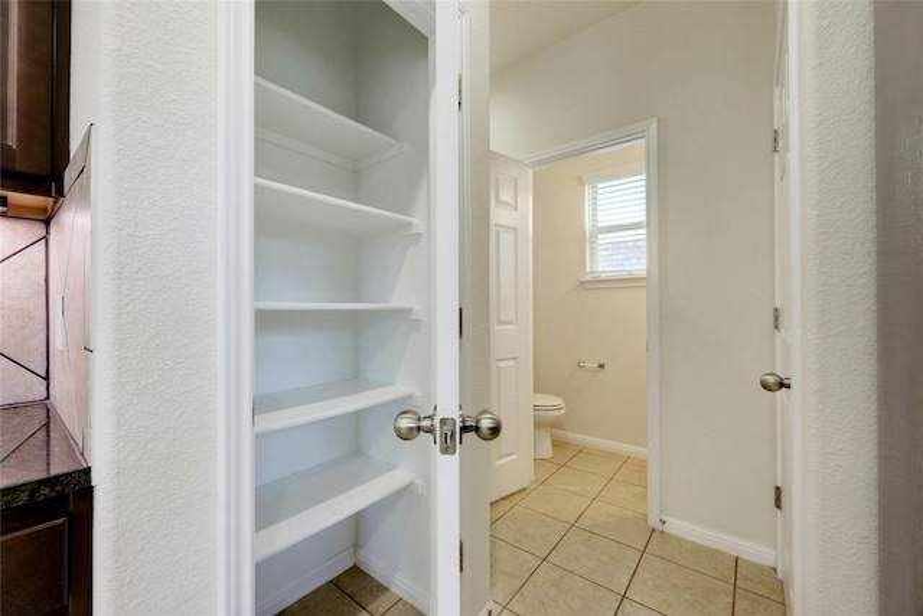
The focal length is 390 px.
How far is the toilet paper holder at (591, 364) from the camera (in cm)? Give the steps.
Endpoints: (576, 364), (605, 366)
Actual size ≈ 23.3 cm
Apparent size = √((605 − 576)² + (366 − 364)²) = 29 px
Depth = focal length × actual size / apparent size = 390 × 23.3 / 29 = 313.3 cm
